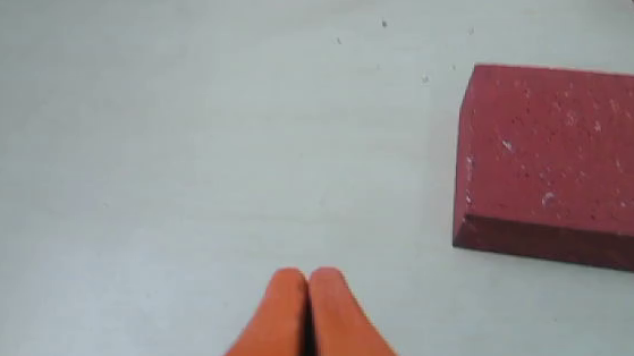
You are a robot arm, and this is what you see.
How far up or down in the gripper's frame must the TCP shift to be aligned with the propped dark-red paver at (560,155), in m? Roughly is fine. Down: 0.04 m
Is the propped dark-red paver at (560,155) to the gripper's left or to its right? Right
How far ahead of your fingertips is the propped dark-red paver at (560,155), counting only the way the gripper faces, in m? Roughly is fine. About 0.21 m
